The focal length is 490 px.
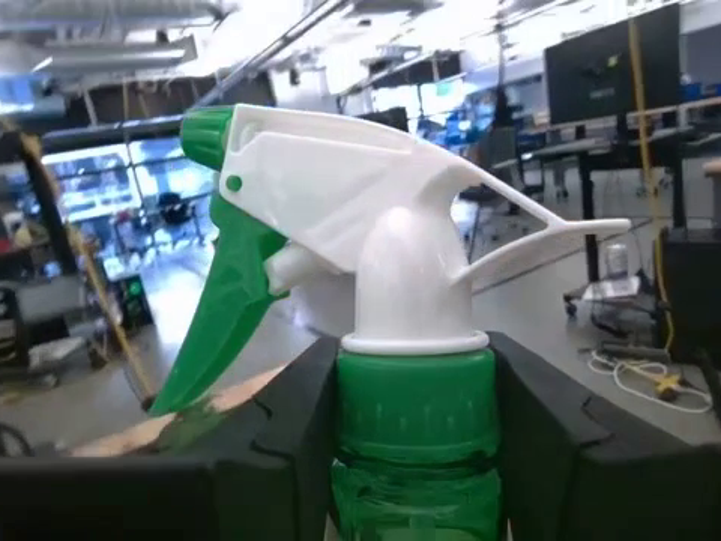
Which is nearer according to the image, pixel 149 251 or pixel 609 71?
pixel 609 71

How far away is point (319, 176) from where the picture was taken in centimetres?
9.8

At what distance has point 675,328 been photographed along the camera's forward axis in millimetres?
2010

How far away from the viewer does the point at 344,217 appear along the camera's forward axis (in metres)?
0.095

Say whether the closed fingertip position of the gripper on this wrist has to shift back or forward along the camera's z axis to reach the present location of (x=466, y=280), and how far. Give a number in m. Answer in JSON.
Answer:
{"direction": "back", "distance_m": 0.018}

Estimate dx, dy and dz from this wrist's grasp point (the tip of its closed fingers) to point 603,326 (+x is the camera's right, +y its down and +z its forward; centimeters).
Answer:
(126.0, 27.6, 243.1)

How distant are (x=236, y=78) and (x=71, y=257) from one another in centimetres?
466.6

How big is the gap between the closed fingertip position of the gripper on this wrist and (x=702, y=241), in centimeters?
222.9

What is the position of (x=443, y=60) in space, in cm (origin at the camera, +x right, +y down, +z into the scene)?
(92.7, -233.0, 541.5)

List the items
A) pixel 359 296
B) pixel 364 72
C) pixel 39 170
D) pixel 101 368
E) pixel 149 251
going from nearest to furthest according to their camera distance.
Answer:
pixel 359 296, pixel 39 170, pixel 101 368, pixel 149 251, pixel 364 72

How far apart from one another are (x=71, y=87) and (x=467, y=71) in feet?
13.907

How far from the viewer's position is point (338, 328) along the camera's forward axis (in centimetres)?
342.9

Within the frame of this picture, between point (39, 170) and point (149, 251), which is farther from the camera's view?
point (149, 251)

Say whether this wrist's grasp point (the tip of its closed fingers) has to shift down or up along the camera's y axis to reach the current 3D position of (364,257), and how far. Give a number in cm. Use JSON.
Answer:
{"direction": "up", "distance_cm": 2.2}

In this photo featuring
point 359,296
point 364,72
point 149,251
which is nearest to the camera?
point 359,296

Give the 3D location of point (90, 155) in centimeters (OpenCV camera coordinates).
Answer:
(-279.1, -118.9, 501.2)

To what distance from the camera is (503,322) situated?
2.917 meters

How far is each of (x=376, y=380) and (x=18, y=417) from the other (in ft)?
11.773

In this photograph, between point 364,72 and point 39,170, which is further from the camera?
point 364,72

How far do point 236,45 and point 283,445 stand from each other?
5.750 metres

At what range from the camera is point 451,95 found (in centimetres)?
537.6

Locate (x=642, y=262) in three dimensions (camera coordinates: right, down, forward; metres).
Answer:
(1.674, -0.049, 2.881)

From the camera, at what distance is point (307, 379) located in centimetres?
8.0

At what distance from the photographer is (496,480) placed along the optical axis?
3.28 inches

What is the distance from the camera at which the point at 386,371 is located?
82 mm

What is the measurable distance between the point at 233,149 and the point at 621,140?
263.2 centimetres

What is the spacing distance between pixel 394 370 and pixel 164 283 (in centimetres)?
533.3
